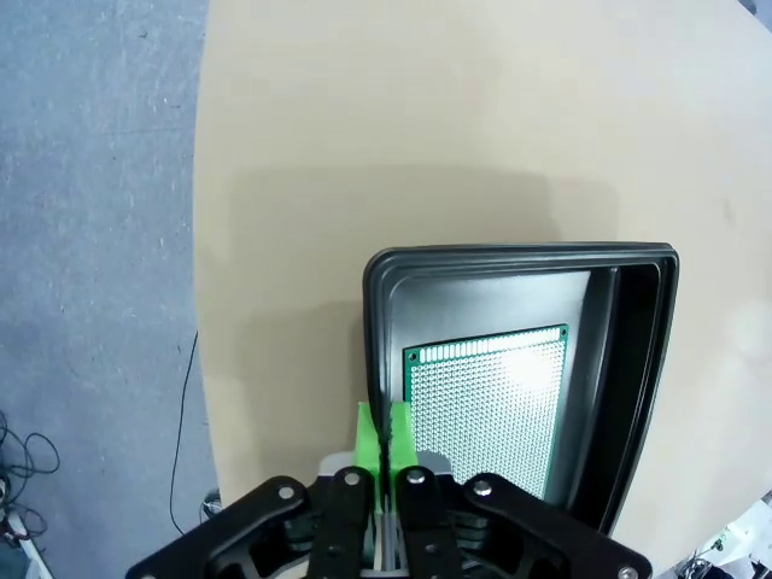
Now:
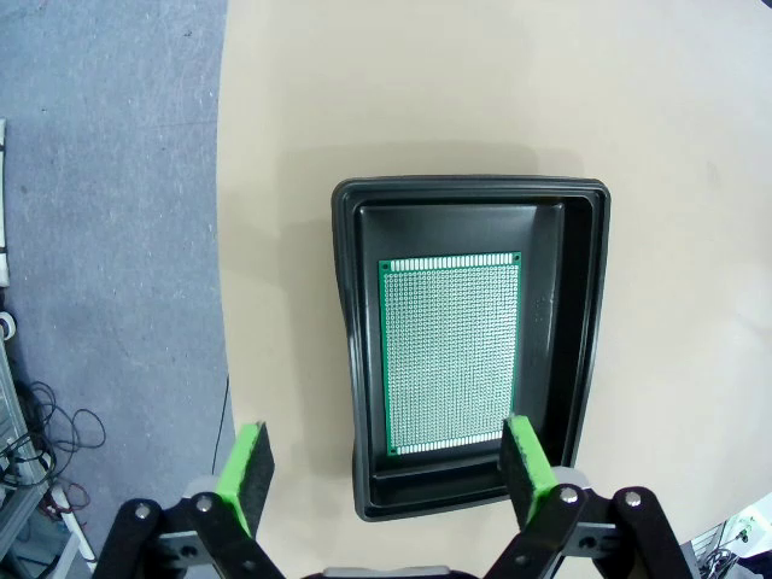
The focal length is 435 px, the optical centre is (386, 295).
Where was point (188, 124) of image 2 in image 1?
[141, 132]
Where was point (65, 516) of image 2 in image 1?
[23, 543]
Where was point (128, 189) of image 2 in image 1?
[77, 201]
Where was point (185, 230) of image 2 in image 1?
[135, 246]
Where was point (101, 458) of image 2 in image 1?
[56, 484]
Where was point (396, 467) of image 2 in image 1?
hidden
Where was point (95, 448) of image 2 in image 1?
[50, 473]
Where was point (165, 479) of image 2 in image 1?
[122, 504]
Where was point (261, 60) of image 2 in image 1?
[253, 70]
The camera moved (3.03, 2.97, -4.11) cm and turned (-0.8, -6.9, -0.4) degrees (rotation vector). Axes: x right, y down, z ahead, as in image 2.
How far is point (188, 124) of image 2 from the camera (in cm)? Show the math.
Same point in image 1: (141, 132)
Lens distortion: too large to triangulate
Depth ≈ 95.4 cm
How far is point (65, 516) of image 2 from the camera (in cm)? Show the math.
Same point in image 1: (23, 543)
Lens distortion: too large to triangulate
Depth ≈ 115.7 cm
